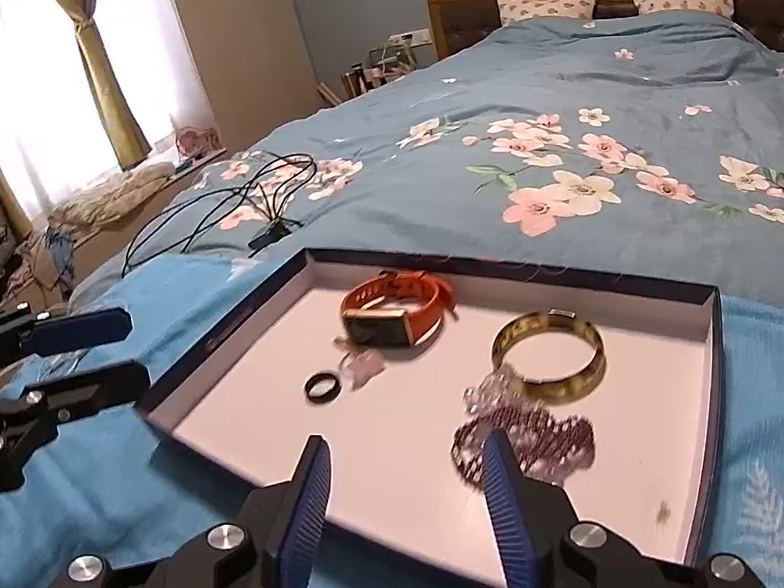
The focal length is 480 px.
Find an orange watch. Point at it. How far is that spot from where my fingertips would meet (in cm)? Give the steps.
Where the fingertips would meet: at (408, 462), depth: about 12.9 cm
Orange watch: at (368, 322), depth: about 28.8 cm
Ahead = object depth - fingertip depth = 28.8 - 12.9 = 15.9 cm
Right of the fingertips: about -2.2 cm
Down from the fingertips: about -4.1 cm
Straight-line distance = sqrt(ahead^2 + right^2 + down^2) = sqrt(15.9^2 + (-2.2)^2 + (-4.1)^2) = 16.6 cm
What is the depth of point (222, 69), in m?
2.175
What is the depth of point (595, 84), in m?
0.973
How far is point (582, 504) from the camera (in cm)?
18.5
